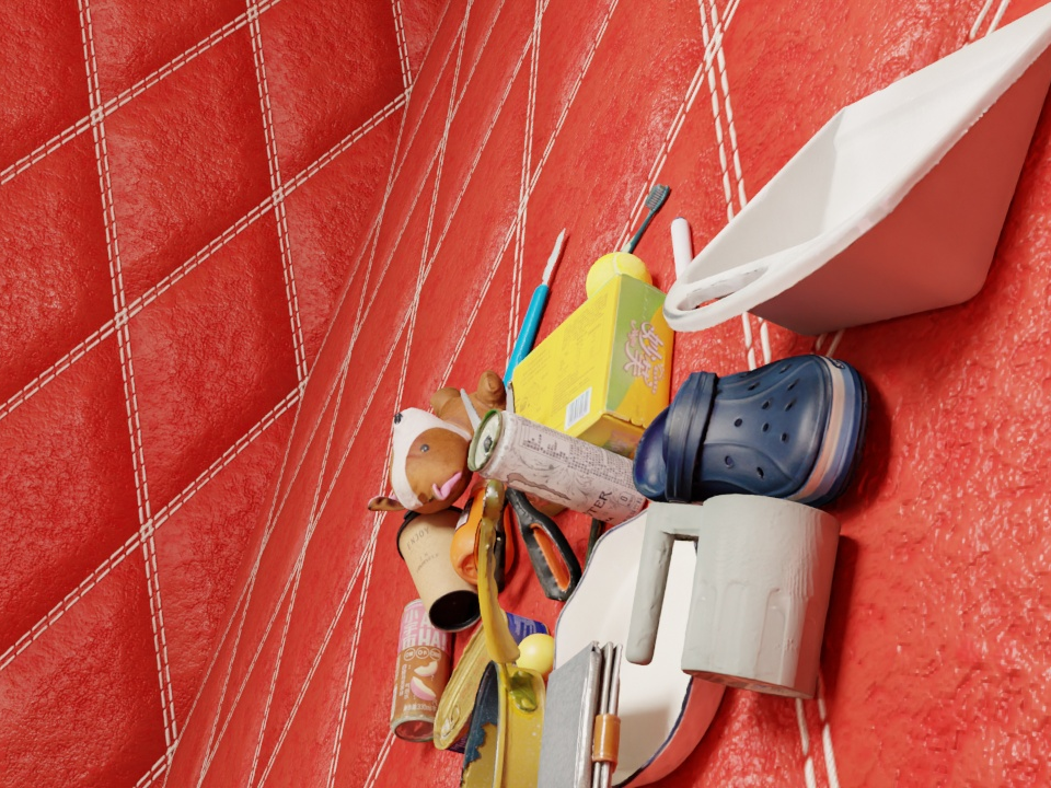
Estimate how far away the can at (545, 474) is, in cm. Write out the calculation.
Opposite edges: (472, 437), (644, 501)
Real size ~ 15.3 cm
Size in pixels = sqrt((644 - 472)**2 + (501 - 437)**2) = 184 px
Focal length ~ 1000 px
Distance from the camera = focal length * real size / size in pixels = 1000 * 15.3 / 184 = 83.2 cm
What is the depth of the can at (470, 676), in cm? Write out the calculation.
Opposite edges: (529, 618), (435, 747)
Real size ~ 14.7 cm
Size in pixels = sqrt((529 - 435)**2 + (747 - 618)**2) = 160 px
Distance from the camera = focal length * real size / size in pixels = 1000 * 14.7 / 160 = 91.9 cm
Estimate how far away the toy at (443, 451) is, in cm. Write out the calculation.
Opposite edges: (486, 370), (420, 513)
Real size ~ 17.6 cm
Size in pixels = sqrt((486 - 420)**2 + (513 - 370)**2) = 157 px
Distance from the camera = focal length * real size / size in pixels = 1000 * 17.6 / 157 = 112.1 cm
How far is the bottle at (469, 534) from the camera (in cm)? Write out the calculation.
Opposite edges: (487, 484), (458, 574)
Real size ~ 10.2 cm
Size in pixels = sqrt((487 - 458)**2 + (574 - 484)**2) = 95 px
Distance from the camera = focal length * real size / size in pixels = 1000 * 10.2 / 95 = 107.4 cm
